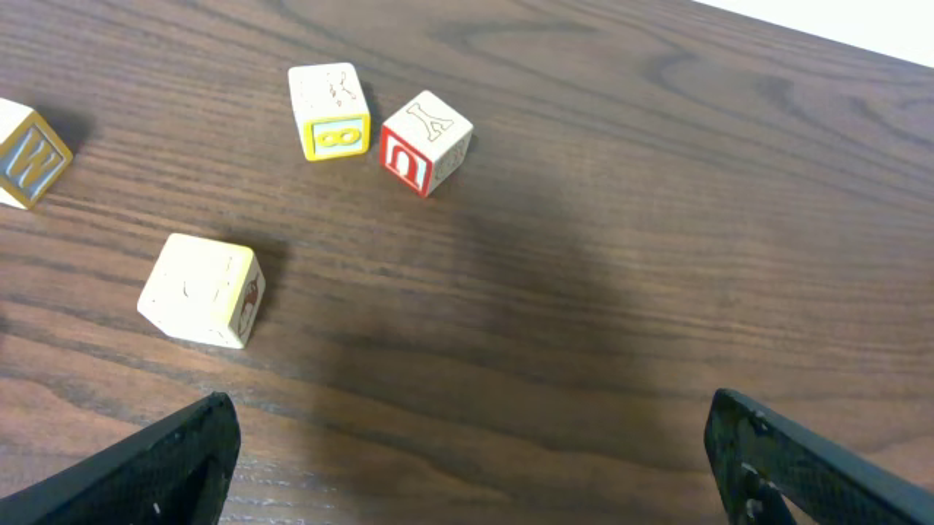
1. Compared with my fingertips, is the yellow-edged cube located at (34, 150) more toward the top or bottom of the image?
top
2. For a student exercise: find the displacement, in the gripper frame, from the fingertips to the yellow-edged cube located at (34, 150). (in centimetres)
16.5 cm to the left, then 3.5 cm up, then 10.8 cm forward
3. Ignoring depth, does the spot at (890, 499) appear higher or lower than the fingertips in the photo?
lower
